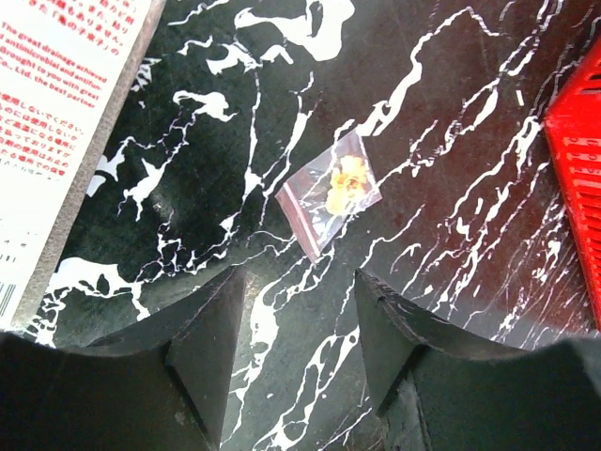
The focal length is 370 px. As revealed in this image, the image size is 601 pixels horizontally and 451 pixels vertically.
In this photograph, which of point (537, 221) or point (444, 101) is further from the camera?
point (537, 221)

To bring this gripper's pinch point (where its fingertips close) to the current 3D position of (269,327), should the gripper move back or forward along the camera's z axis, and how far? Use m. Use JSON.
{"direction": "forward", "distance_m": 0.032}

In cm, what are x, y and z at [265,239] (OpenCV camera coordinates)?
(-1.7, 0.5, 16.7)

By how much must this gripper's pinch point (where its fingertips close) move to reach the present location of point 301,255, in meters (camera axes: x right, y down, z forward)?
(0.002, -0.006, 0.031)

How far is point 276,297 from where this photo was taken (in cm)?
17.8

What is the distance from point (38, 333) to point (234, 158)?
95mm

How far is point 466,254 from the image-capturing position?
0.842 feet

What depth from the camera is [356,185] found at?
187mm

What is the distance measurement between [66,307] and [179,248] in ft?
0.145

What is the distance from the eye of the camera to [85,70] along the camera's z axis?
9.3cm

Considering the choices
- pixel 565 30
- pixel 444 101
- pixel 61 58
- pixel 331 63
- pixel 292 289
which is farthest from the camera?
pixel 565 30

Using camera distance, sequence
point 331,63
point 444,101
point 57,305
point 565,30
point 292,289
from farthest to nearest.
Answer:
point 565,30 → point 444,101 → point 292,289 → point 331,63 → point 57,305

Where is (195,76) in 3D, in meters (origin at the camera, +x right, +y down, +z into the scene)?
(-0.039, -0.056, 0.134)

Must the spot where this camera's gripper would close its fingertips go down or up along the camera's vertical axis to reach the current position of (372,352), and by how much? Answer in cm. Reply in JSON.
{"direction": "down", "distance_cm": 2.0}

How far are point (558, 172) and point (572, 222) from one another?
0.064m

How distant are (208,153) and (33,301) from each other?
2.97 inches

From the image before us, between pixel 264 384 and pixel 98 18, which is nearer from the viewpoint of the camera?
pixel 98 18

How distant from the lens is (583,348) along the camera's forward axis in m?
0.034

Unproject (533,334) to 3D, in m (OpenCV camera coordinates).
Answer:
(0.228, 0.103, 0.355)

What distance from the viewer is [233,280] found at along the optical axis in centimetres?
13.2

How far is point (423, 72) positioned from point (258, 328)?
0.157 meters

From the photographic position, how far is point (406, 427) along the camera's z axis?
0.259ft

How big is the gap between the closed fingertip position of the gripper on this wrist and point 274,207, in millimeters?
35

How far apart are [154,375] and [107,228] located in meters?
0.084

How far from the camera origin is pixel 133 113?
12.6 centimetres

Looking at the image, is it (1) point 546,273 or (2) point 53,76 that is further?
(1) point 546,273

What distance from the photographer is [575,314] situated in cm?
40.1
